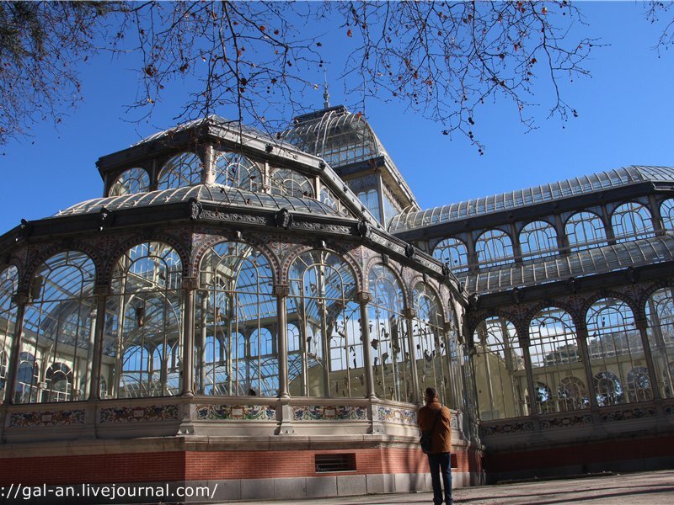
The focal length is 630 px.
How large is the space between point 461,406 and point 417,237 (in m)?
13.0

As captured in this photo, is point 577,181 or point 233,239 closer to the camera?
point 233,239

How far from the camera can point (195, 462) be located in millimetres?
13469

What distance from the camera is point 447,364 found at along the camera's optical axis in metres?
20.5

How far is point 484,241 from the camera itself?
3131 centimetres

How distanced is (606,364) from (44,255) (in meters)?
19.8

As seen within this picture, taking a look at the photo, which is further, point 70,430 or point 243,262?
point 243,262

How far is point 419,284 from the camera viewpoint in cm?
1994

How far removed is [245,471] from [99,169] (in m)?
13.1

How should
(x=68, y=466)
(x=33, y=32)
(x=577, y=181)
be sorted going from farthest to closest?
(x=577, y=181)
(x=68, y=466)
(x=33, y=32)

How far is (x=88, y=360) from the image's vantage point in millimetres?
17266

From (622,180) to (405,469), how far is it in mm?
21055

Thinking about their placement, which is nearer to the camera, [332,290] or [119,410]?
[119,410]

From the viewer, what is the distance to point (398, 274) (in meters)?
18.6

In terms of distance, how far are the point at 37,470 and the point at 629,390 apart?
19.6m

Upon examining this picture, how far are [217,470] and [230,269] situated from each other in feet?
23.1

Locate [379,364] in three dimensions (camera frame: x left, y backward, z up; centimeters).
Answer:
(-131, -1930, -344)

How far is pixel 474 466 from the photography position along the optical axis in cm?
2074

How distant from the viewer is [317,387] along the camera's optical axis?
2353 cm

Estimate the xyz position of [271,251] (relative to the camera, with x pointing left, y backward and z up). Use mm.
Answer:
(1704, -16312, 34)

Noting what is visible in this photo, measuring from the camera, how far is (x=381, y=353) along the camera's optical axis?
17.7 metres

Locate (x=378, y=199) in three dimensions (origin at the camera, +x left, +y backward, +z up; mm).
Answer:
(-2163, -32437, 2779)

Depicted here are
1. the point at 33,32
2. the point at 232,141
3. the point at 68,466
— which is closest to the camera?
the point at 33,32
